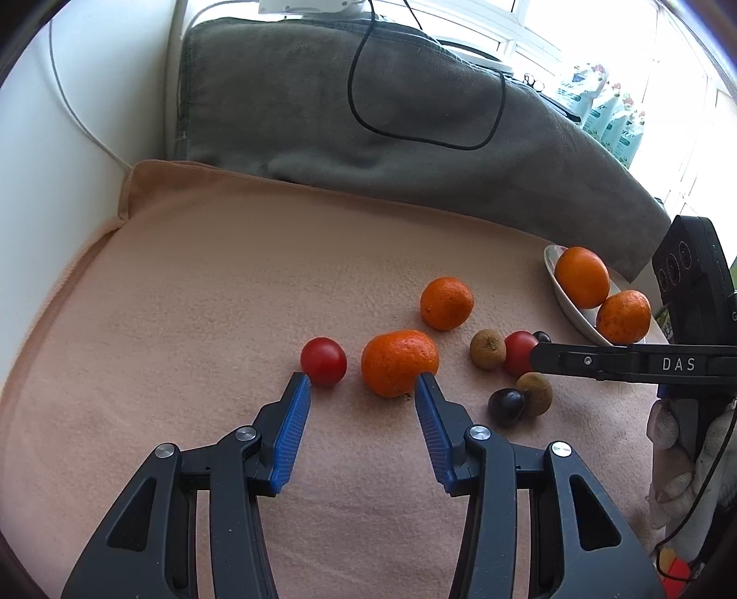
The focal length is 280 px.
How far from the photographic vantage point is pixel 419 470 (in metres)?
0.120

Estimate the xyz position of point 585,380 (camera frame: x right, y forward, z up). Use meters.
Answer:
(0.196, 0.186, -0.065)

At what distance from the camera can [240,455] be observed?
0.065 m

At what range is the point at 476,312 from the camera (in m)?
0.214

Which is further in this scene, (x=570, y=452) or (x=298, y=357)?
(x=298, y=357)

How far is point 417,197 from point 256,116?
0.629 feet

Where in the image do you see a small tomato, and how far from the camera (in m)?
(324, 361), 0.136 m

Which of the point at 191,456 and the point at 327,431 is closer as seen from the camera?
the point at 191,456

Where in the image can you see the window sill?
(491, 63)

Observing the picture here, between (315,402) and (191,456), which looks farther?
(315,402)

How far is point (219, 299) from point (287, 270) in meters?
0.054

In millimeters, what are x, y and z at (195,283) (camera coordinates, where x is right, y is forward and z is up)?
(-113, 168, 15)

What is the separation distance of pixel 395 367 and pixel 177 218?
22.8 centimetres

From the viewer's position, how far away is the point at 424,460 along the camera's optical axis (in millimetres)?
124

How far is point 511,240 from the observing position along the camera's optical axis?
1.021ft

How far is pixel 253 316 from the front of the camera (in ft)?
0.532

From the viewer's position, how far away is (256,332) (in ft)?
0.510

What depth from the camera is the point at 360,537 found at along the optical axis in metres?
0.091

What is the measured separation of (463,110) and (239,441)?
310mm
